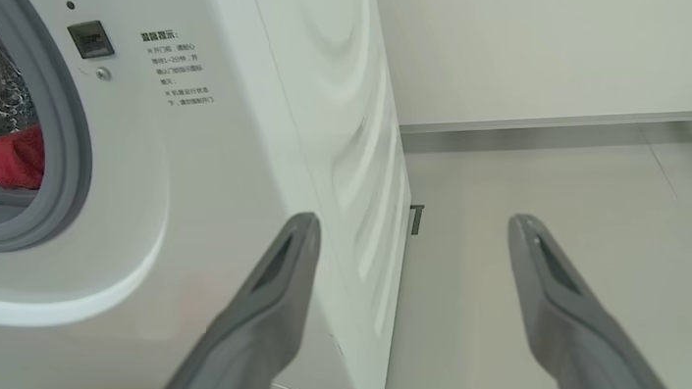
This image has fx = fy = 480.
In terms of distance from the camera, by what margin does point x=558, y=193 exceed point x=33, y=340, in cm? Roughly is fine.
Approx. 32 cm
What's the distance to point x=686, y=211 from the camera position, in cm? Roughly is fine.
Approx. 69 cm
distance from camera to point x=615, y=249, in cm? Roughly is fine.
Approx. 66 cm
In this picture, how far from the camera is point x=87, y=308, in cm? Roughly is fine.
Approx. 44 cm
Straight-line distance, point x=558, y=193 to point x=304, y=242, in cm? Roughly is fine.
Approx. 79 cm
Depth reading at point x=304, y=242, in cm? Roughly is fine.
Approx. 9 cm
